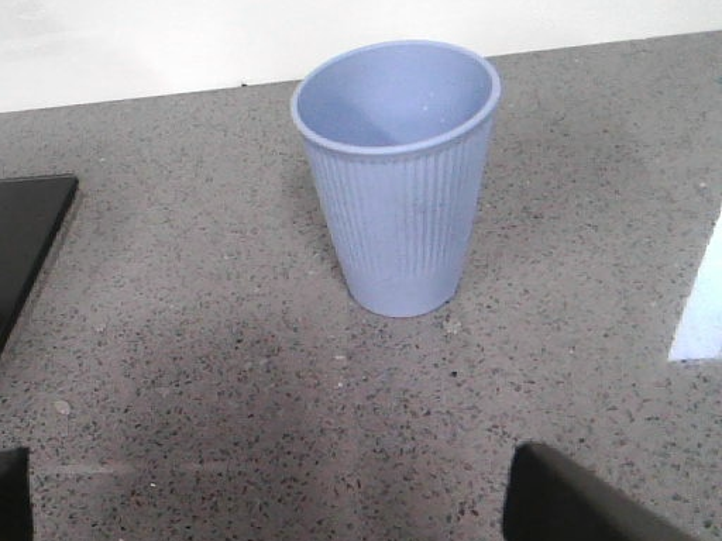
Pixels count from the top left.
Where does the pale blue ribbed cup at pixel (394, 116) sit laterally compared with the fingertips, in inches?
Probably 2.2 inches right.

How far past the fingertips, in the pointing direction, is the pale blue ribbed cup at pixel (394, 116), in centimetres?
Approx. 21.7 centimetres.

